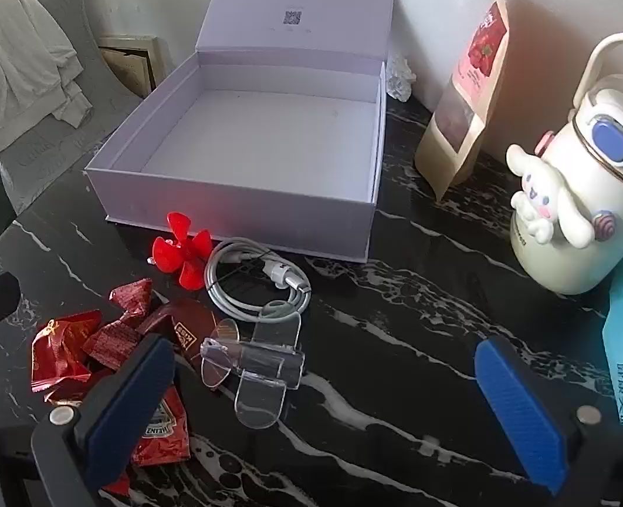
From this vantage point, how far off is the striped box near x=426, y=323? Not in frame.
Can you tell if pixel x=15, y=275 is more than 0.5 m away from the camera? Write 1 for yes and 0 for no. 0
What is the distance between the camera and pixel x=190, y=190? Roughly 0.231 m.
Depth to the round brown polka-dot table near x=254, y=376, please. Not in this picture.
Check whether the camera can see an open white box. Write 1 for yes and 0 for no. 1
